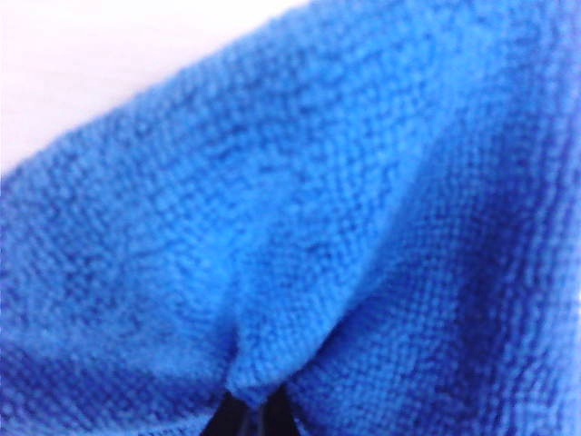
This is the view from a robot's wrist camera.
> Need depth of point (255, 123) from the camera. [centimetres] No need to be exact. Leave out the unit.
8
> For this image, determine the depth of point (472, 14). [centimetres] No need to be exact. Leave out the unit.
8
> Work out how far point (48, 219) is from the camera's viewpoint. [centimetres] No need to be exact. Leave out the unit.
8
> How far is point (399, 24) located from point (362, 70), in centimetres? No need to be exact. Leave out the unit.
1
> Estimate the camera's range to point (397, 402). [centimetres] No need to be exact. Leave out the unit.
9
> What is the distance between the camera and point (181, 310), in centimetres? No need to be exact. Leave out the unit.
9
